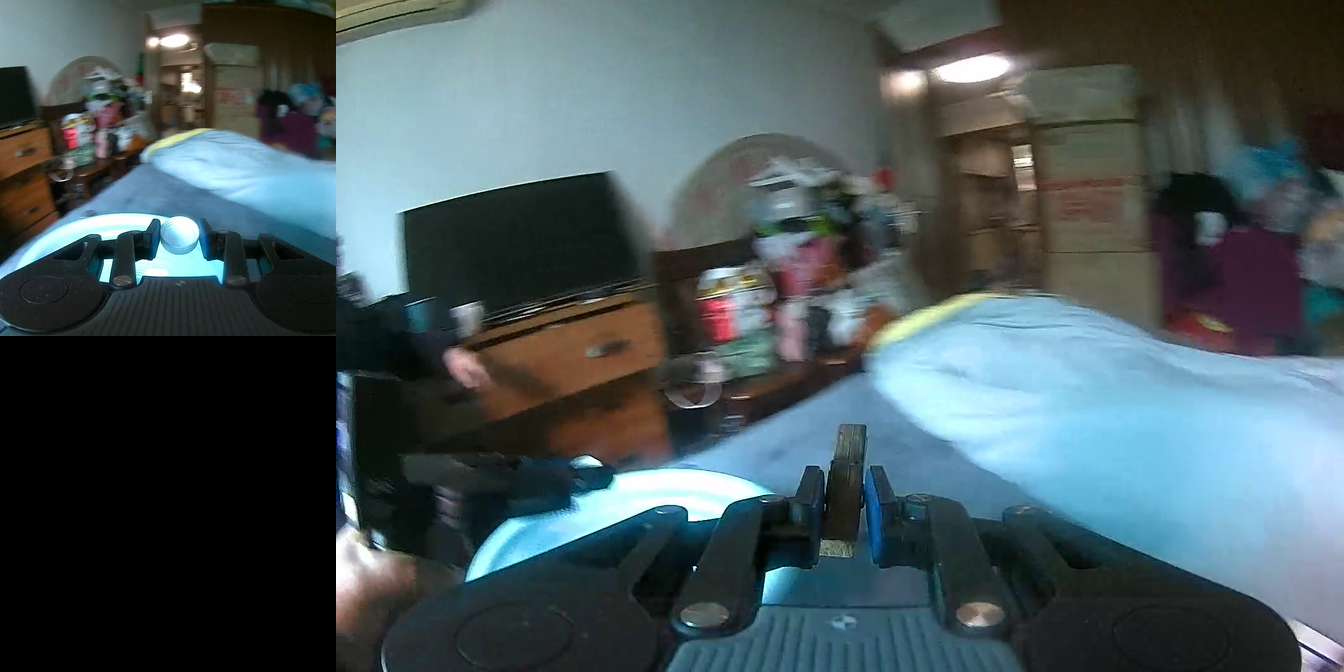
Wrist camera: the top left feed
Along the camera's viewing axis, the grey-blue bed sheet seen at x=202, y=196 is seventy-three centimetres out.
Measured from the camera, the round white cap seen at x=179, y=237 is twelve centimetres away.
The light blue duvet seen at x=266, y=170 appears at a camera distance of sixty-five centimetres.
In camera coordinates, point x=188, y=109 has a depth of two hundred ninety-three centimetres.
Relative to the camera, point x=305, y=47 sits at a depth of one hundred forty-three centimetres.
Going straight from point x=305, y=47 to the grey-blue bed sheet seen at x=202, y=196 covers two hundred sixteen centimetres.
